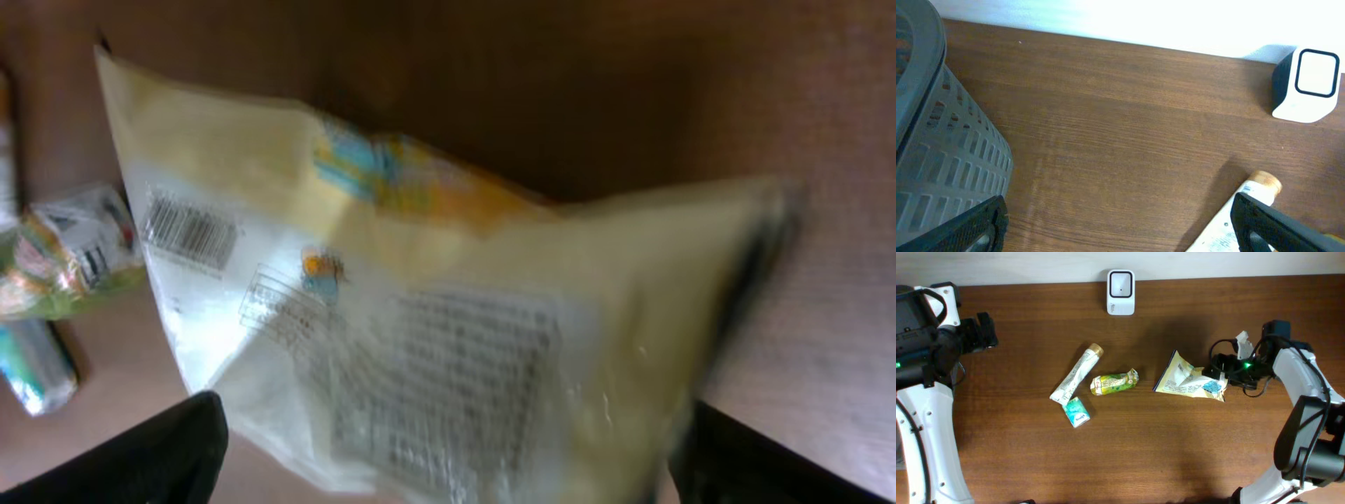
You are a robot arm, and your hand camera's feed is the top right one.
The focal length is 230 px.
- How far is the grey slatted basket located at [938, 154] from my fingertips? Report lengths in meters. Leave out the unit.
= 0.189
